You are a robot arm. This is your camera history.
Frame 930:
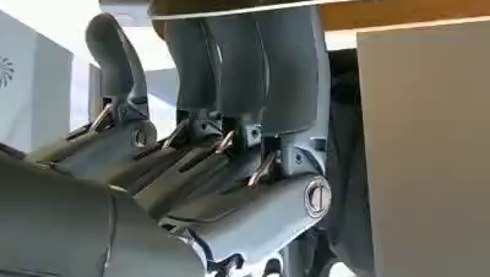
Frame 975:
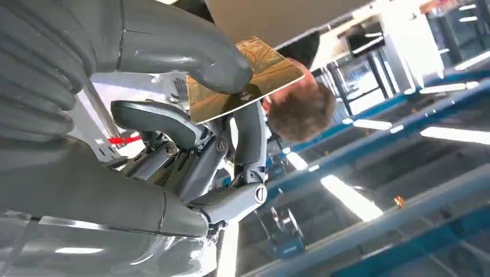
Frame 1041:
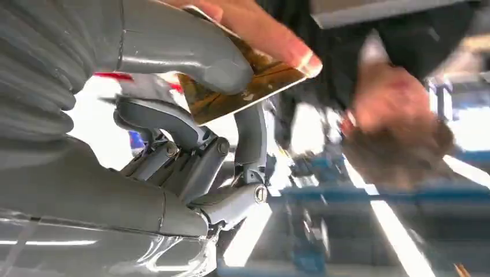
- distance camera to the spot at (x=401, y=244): 2338 millimetres
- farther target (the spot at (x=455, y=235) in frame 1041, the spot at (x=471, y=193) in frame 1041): the spot at (x=471, y=193) in frame 1041
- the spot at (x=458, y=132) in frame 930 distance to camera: 316 millimetres
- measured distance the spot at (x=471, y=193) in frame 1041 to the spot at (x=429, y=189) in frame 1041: 453 millimetres
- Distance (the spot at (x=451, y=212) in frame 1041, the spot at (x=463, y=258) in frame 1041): 814 millimetres
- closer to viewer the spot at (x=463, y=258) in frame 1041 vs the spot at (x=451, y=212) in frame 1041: the spot at (x=463, y=258) in frame 1041
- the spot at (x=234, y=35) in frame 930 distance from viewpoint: 151 millimetres
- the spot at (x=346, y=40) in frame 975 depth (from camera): 2791 millimetres
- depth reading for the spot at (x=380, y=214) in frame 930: 312 millimetres
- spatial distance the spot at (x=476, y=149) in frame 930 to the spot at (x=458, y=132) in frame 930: 15 millimetres
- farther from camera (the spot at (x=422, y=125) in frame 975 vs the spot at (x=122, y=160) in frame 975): the spot at (x=422, y=125) in frame 975
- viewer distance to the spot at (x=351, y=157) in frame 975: 4139 millimetres
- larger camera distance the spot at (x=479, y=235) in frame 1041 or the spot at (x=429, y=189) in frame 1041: the spot at (x=429, y=189) in frame 1041
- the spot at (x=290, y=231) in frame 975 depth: 2153 millimetres
